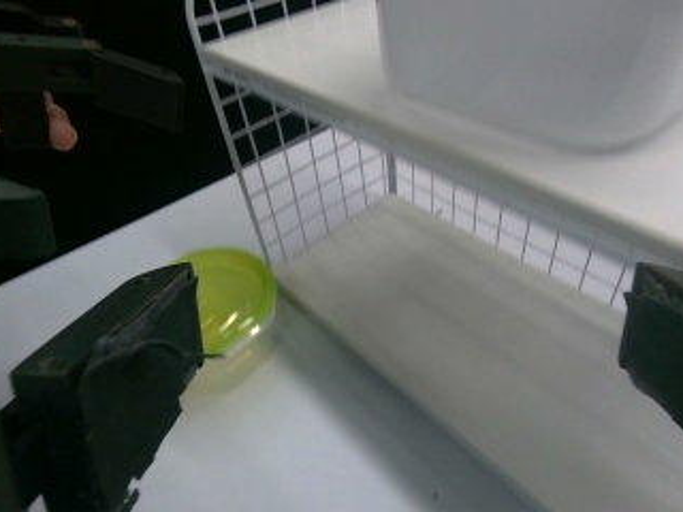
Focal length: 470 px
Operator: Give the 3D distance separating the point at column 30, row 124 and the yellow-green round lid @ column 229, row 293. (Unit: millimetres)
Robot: Roughly 160 mm
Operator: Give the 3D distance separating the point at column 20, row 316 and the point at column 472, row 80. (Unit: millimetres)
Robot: Roughly 443 mm
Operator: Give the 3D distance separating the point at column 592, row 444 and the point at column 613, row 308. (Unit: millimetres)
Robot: Roughly 112 mm
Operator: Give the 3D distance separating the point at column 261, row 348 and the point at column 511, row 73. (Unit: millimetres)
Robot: Roughly 278 mm
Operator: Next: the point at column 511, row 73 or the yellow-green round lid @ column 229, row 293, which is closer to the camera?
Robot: The point at column 511, row 73
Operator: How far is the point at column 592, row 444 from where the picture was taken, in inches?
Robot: Roughly 10.2 in
